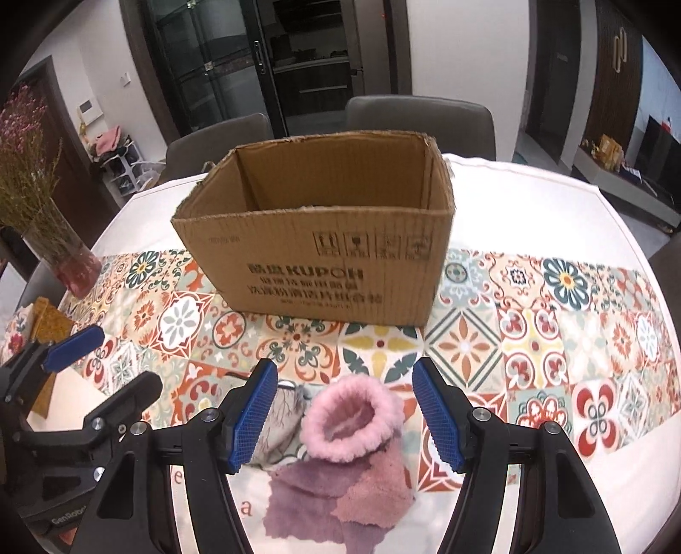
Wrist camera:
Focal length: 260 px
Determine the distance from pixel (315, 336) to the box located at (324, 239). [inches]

~5.3 in

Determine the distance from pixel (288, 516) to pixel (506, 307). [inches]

~12.8 in

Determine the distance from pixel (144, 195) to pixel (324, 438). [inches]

~35.4 in

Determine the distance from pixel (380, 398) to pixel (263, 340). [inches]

~6.4 in

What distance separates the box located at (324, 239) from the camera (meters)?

~0.182 m

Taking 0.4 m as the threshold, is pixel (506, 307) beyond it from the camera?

no

